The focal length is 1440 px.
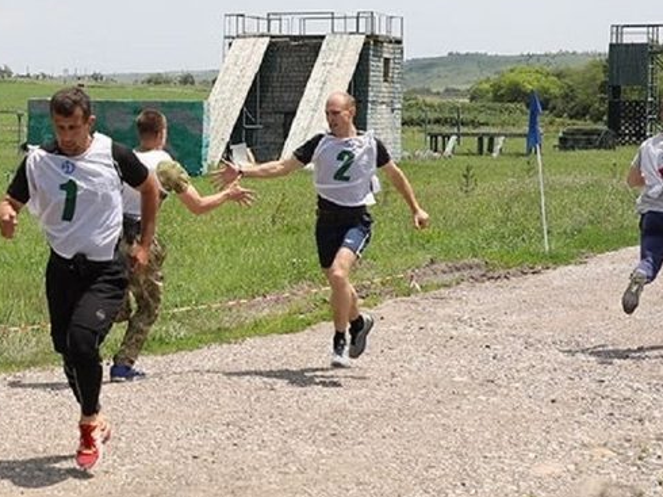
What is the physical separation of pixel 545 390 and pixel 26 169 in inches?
154

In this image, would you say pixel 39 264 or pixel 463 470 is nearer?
pixel 463 470

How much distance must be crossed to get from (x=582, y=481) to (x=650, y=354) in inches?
156

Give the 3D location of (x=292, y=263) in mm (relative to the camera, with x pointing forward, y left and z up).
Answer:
(16757, 446, -172)

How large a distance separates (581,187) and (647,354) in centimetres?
2114

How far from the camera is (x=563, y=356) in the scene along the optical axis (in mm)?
10925

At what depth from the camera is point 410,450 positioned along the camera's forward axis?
7924 mm

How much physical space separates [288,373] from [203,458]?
257 cm

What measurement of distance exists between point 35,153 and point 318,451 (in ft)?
7.15

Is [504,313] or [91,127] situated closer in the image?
[91,127]

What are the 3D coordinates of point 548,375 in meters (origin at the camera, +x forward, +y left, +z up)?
(10.15, -1.54, -0.90)

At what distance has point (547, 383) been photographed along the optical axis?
9850 mm

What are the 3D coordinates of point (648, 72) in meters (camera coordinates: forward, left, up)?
(71.76, -15.89, 8.82)

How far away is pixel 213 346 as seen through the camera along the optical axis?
11435 millimetres

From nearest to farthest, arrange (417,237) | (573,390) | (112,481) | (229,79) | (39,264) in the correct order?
(112,481) → (573,390) → (39,264) → (417,237) → (229,79)

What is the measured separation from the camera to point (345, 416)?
8.73 meters

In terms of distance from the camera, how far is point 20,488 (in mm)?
7064

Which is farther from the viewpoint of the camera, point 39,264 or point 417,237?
point 417,237

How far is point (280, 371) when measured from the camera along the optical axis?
1023 cm

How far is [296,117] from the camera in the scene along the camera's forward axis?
53.2 m

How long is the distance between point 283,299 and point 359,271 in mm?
2371

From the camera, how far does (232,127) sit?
5501 cm

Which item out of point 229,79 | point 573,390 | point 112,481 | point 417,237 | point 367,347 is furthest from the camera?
point 229,79
